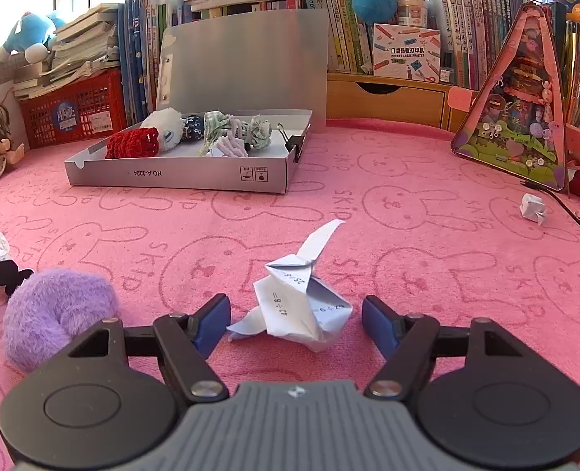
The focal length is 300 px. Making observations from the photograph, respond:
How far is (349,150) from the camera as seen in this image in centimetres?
38.8

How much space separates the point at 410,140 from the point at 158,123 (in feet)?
1.229

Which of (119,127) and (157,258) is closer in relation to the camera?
(157,258)

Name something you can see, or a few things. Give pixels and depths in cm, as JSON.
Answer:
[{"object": "purple fluffy scrunchie", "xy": [58, 311], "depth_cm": 12.5}]

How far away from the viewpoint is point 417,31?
39.0 cm

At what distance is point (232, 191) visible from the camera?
0.291 meters

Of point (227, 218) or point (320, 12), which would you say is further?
point (320, 12)

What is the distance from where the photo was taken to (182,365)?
2.59 inches

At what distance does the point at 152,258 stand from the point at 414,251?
0.623 ft

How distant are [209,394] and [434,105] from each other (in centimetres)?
53.0

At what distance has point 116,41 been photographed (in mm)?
447

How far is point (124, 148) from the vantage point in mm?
336

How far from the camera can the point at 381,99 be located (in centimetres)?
45.9

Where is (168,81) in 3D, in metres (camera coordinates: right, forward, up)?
(-0.224, 0.480, 0.280)

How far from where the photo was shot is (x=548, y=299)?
0.508 feet

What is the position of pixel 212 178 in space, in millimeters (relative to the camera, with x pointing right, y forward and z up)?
(-75, 284, 54)

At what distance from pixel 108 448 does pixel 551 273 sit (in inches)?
10.81

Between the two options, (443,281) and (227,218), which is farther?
(227,218)
